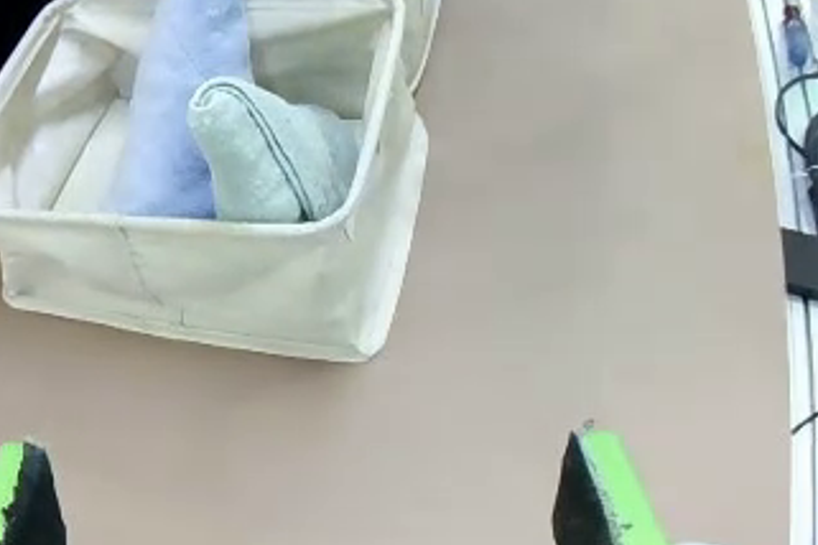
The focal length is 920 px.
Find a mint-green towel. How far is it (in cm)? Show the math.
Pixel: (271, 148)
Opposite edges: (275, 92), (275, 222)
Size in pixels = 222 - 92 = 130 px
Real size ≈ 7.3 cm
Depth = focal length * real size / size in pixels = 920 * 7.3 / 130 = 51.7 cm
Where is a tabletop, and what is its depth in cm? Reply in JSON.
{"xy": [572, 227], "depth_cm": 62.7}
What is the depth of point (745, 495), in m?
0.489
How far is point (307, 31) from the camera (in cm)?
64.3
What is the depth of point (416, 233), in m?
0.643
